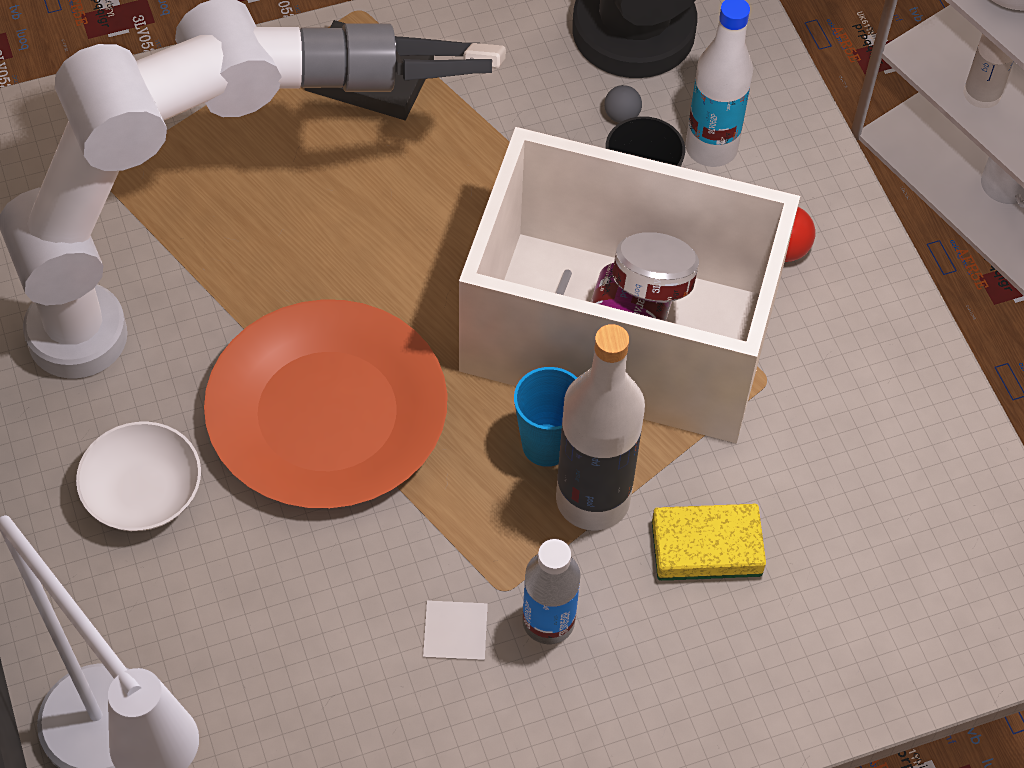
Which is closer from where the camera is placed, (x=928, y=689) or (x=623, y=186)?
(x=928, y=689)

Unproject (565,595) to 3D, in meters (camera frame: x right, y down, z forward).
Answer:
(0.050, 0.197, 1.907)

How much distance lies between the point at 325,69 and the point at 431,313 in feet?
1.012

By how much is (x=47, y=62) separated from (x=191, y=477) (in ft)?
5.449

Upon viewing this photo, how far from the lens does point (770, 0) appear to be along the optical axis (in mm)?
2429

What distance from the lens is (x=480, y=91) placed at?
7.702 ft

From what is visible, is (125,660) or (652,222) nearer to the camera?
(125,660)

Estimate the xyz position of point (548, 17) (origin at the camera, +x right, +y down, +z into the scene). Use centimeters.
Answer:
(4.3, -43.2, 240.7)

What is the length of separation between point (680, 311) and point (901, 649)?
438 millimetres

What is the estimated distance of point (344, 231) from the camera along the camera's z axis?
2.241 m

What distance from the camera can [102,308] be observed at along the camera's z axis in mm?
2141

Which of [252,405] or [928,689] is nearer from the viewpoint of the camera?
[928,689]

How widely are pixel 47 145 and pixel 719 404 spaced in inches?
32.24

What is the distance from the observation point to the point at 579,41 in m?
2.365

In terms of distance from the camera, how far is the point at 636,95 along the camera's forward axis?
2.301 metres

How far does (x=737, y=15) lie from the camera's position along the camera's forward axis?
6.928 ft

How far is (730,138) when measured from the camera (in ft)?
7.417

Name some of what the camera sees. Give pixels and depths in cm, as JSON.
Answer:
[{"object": "plate", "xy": [325, 403], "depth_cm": 212.3}, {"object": "bottle", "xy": [721, 90], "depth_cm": 218.5}]
